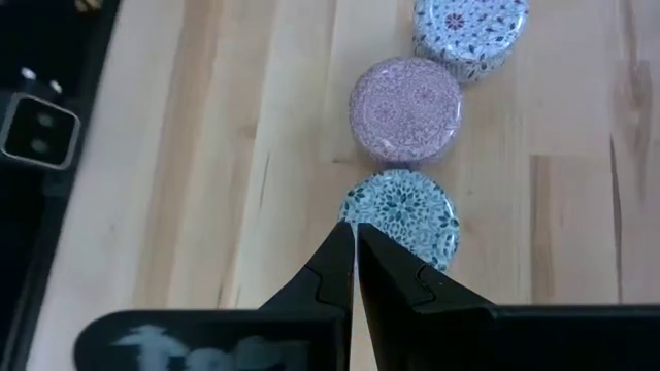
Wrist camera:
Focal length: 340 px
Identify the one closer to the camera: the blue tin at (400,210) or the surface at (155,234).
(A) the blue tin at (400,210)
(B) the surface at (155,234)
(A) the blue tin at (400,210)
Identify the one closer to the camera: the surface at (612,211) or the surface at (170,19).
(A) the surface at (612,211)
(B) the surface at (170,19)
(A) the surface at (612,211)
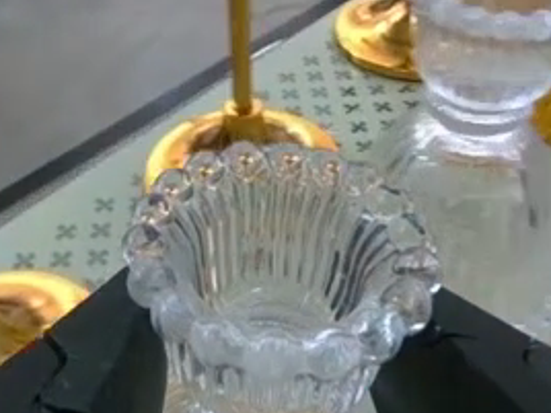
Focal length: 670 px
Identify the one closer to the camera: the surface at (438,368) or the surface at (38,296).
(A) the surface at (438,368)
(B) the surface at (38,296)
(A) the surface at (438,368)
Identify the one closer to the camera: the surface at (204,35) or the surface at (478,148).
(A) the surface at (478,148)
(B) the surface at (204,35)
(A) the surface at (478,148)
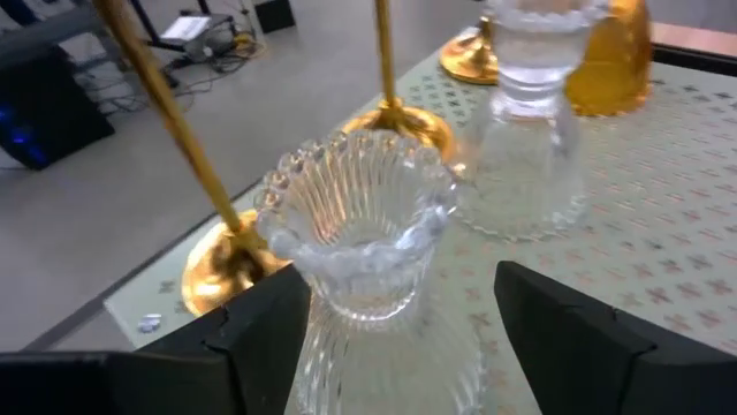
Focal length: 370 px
Identify the one closer to the camera: the amber jar at (616,58) or the surface at (71,334).
(A) the amber jar at (616,58)
(B) the surface at (71,334)
(A) the amber jar at (616,58)
Identify the one closer to the camera: the surface at (222,174) or the surface at (591,253).
(A) the surface at (222,174)
(B) the surface at (591,253)
(B) the surface at (591,253)
